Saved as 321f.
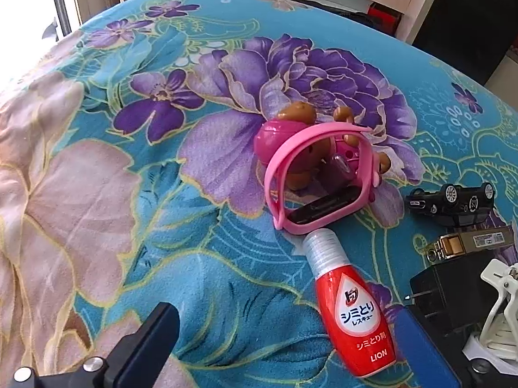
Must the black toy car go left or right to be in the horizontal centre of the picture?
left

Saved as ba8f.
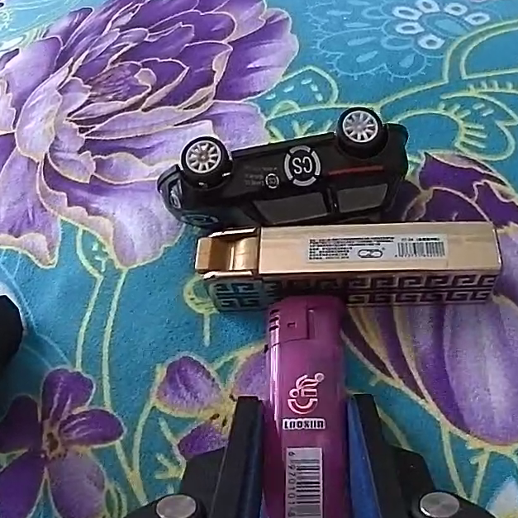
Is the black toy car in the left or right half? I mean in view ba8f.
right

